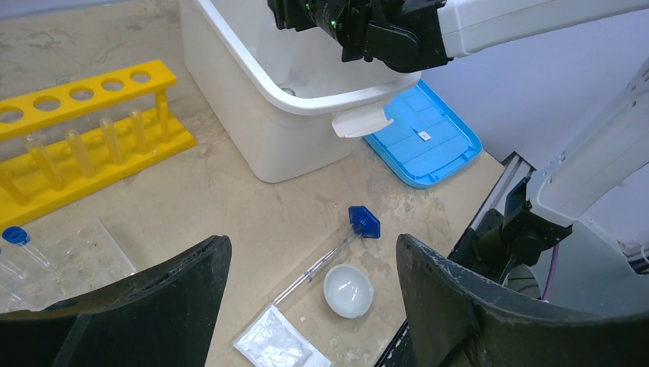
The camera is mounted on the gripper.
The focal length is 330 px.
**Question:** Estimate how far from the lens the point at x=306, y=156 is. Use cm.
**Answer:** 44.8 centimeters

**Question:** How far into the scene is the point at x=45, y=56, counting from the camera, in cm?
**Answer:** 46.5 centimeters

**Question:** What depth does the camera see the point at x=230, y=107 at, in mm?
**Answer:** 436 millimeters

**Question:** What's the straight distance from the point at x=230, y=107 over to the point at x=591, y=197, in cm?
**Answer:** 44.3 centimeters

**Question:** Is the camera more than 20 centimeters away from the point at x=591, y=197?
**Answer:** yes

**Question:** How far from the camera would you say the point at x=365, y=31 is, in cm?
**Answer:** 33.3 centimeters

